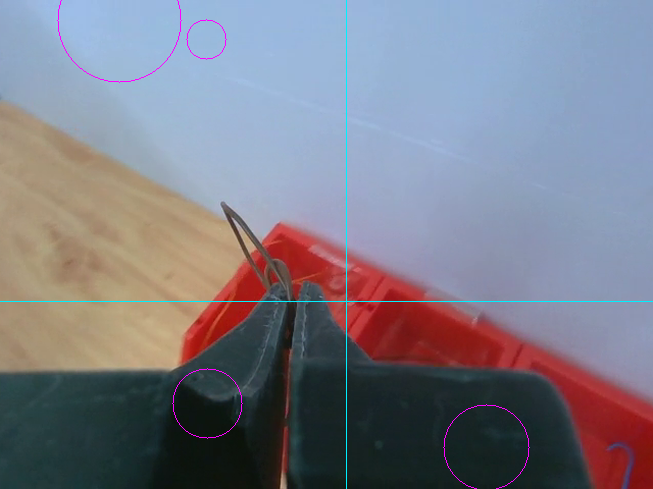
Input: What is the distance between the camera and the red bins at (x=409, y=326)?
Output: 41.3 centimeters
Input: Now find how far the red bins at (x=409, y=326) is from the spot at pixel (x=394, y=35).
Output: 27.1 centimeters
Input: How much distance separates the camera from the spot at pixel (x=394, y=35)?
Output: 21.6 centimeters
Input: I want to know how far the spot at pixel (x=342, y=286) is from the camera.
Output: 40.6 centimeters
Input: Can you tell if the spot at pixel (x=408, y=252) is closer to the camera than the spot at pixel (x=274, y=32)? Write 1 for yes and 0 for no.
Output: 0
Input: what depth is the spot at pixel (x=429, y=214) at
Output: 30.6 centimeters
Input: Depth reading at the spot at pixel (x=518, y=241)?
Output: 27.5 centimeters
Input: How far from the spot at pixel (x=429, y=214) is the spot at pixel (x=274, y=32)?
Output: 15.4 centimeters
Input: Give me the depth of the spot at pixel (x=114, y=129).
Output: 53.9 centimeters
